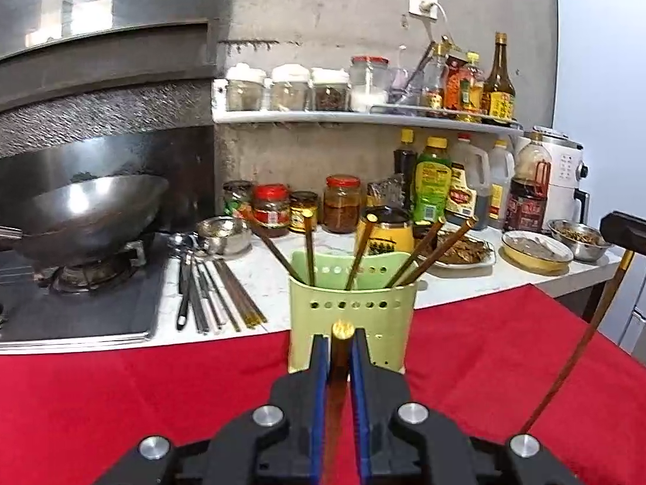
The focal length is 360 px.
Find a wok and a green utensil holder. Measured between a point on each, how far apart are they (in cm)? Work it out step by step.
Wok: pixel (50, 236), depth ≈ 39.9 cm
Green utensil holder: pixel (382, 309), depth ≈ 37.5 cm
Offset across the image ≈ 46.6 cm
Depth offset = 39.9 − 37.5 = 2.4 cm
Distance = √(offset across the image² + depth offset²) = √(46.6² + 2.4²) = 46.7 cm
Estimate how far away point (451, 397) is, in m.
0.39
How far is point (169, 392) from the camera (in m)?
0.37
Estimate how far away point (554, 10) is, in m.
0.86
